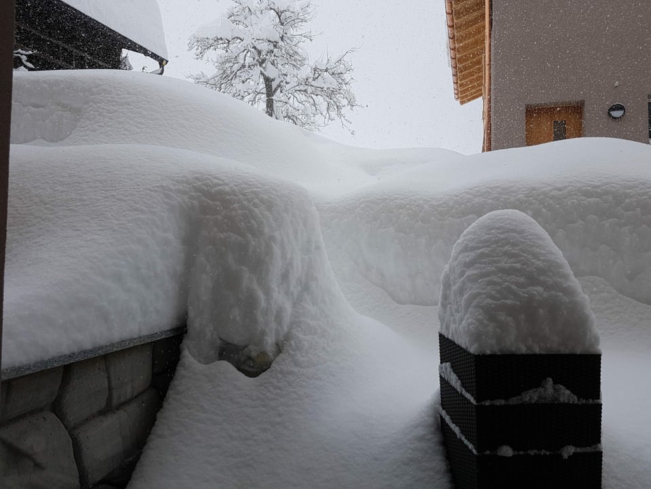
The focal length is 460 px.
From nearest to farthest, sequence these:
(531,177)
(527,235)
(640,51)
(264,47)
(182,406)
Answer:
(527,235)
(182,406)
(531,177)
(640,51)
(264,47)

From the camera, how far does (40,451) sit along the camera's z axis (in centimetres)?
147

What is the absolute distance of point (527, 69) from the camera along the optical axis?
718cm

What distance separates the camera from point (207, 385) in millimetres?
2160

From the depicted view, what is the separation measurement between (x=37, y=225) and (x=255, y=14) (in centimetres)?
1528

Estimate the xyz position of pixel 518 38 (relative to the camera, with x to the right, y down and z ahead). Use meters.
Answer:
(3.07, -3.27, 7.24)

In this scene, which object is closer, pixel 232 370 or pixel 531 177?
pixel 232 370

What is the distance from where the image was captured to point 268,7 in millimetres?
15195

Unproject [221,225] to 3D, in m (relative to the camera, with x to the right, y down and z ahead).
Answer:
(-0.52, -0.10, 2.29)

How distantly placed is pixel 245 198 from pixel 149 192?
48 centimetres

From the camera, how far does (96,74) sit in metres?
4.30

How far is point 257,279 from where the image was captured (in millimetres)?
2305

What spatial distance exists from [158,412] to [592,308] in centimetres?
294

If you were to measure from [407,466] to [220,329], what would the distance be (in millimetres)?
1050

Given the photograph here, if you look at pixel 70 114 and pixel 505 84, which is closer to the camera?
pixel 70 114

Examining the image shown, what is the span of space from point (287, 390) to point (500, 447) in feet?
3.37

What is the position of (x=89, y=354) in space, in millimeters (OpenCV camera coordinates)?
(-823, 383, 1590)

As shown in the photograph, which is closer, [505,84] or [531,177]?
[531,177]

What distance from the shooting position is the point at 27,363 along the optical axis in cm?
135

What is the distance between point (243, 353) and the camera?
2.24m

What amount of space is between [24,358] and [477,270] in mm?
1515

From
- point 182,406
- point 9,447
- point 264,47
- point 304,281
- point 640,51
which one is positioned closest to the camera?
point 9,447

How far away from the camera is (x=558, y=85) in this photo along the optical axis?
278 inches
